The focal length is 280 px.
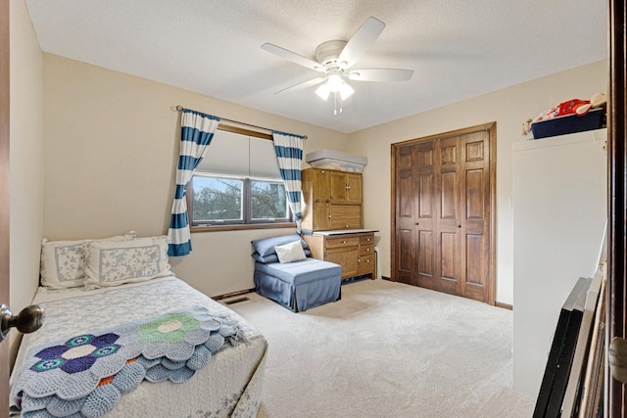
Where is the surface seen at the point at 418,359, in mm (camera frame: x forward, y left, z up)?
(2156, -822, -1177)

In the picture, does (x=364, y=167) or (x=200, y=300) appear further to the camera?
(x=364, y=167)

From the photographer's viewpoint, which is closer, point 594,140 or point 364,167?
point 594,140

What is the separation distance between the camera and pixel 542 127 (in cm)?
173

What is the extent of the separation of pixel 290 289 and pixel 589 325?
249cm

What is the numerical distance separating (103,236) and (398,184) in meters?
3.85

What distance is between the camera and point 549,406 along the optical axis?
116 centimetres

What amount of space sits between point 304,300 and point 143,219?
6.48 ft

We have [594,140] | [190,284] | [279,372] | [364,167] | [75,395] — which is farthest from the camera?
[364,167]

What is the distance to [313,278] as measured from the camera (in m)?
3.21

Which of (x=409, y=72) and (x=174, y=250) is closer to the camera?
(x=409, y=72)

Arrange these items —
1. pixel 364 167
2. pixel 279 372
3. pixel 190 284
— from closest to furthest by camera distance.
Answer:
pixel 279 372, pixel 190 284, pixel 364 167

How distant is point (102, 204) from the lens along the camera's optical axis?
276 centimetres

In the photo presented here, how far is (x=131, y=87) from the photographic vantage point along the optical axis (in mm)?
2918

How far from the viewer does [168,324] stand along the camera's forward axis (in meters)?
1.56

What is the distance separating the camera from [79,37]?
2287 mm

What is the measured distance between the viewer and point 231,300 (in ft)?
11.5

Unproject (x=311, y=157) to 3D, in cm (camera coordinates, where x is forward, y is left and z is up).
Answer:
(435, 4, 82)

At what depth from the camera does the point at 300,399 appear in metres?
1.73

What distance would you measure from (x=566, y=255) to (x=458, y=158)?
90.9 inches

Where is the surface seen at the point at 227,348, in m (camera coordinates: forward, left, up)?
(1.44, 0.45, -0.72)

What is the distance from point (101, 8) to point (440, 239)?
4.21m

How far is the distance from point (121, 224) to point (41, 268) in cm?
71
